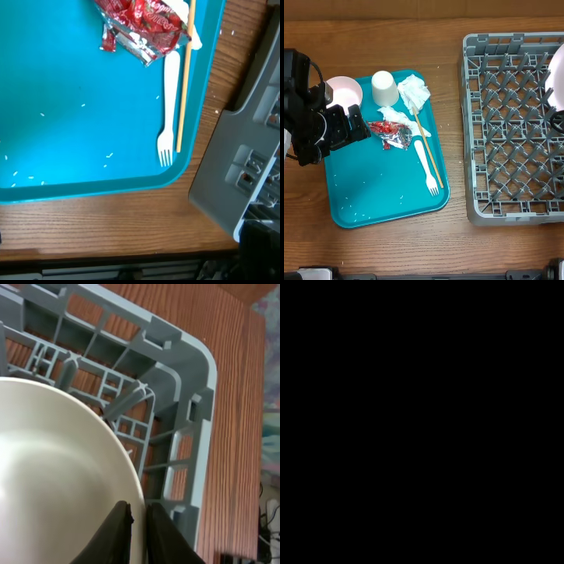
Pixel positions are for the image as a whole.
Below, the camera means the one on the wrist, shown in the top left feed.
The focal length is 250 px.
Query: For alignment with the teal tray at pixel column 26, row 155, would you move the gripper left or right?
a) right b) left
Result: b) left
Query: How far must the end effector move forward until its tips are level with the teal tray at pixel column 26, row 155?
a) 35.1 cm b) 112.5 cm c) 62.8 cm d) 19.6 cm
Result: d) 19.6 cm
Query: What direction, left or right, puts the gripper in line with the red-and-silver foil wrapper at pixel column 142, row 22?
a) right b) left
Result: a) right
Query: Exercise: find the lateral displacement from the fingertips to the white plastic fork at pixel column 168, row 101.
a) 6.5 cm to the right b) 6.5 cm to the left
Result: a) 6.5 cm to the right
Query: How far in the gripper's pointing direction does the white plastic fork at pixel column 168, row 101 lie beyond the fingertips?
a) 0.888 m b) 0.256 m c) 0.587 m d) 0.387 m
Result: b) 0.256 m
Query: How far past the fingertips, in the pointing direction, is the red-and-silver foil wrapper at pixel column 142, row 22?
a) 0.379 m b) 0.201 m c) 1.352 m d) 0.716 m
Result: b) 0.201 m
